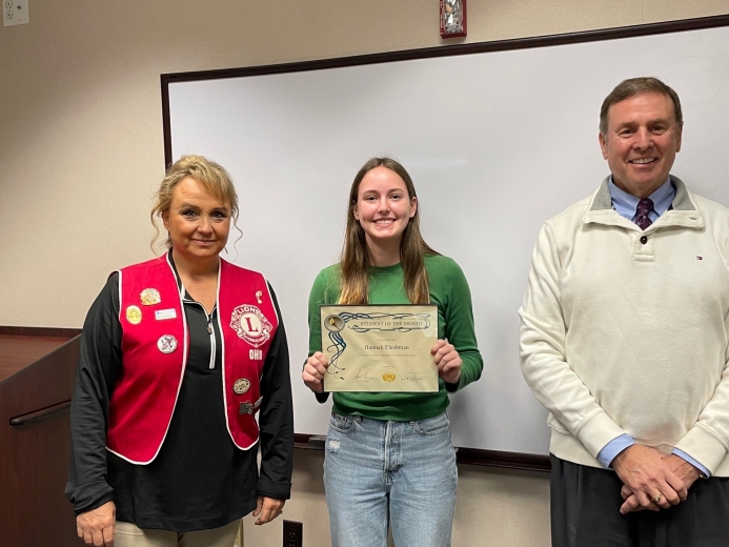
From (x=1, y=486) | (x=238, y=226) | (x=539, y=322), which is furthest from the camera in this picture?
(x=238, y=226)

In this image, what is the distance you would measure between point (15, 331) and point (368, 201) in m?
1.72

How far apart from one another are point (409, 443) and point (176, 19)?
1748 mm

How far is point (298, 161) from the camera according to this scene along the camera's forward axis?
7.55ft

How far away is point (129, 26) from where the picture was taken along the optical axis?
2581mm

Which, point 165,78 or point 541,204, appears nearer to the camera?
point 541,204

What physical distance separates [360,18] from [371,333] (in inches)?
43.9

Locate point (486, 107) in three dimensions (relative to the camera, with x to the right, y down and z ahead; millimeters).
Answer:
(365, -495, 2043)

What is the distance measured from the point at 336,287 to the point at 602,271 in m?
0.66

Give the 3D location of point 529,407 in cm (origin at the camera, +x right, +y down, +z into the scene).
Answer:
(49, 40, 204)

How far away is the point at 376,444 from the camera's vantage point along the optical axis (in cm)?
170

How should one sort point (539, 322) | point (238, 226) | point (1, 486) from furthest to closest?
point (238, 226)
point (1, 486)
point (539, 322)

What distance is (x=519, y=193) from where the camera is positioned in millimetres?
2025

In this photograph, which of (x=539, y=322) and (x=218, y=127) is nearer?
(x=539, y=322)

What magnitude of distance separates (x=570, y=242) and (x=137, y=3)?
6.18 ft

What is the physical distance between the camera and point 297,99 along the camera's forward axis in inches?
90.1

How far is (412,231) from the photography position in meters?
1.75

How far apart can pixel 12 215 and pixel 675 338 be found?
8.32 feet

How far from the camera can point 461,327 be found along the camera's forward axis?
177cm

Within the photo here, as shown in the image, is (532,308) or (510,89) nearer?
(532,308)

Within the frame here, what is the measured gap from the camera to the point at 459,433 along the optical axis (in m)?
2.12

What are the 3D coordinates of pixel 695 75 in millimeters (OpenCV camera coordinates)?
(889, -532, 1818)

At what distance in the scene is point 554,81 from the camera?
1967 millimetres
